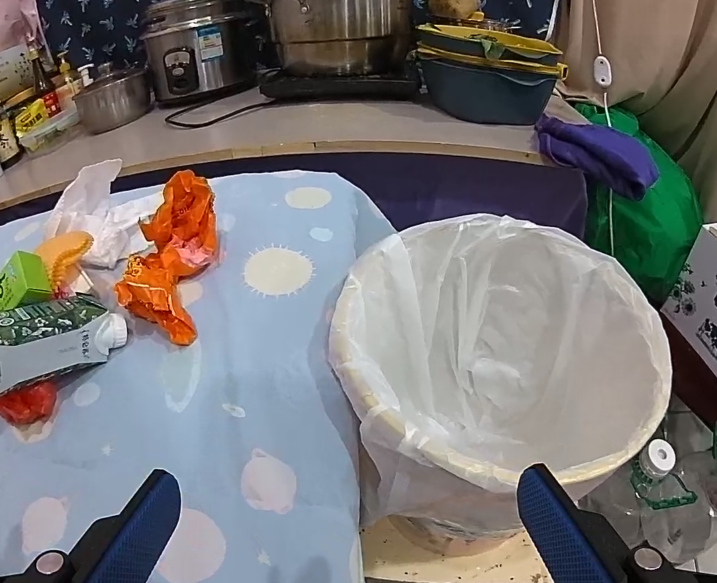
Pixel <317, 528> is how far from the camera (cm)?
20.0 cm
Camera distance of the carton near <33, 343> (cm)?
22.0 cm
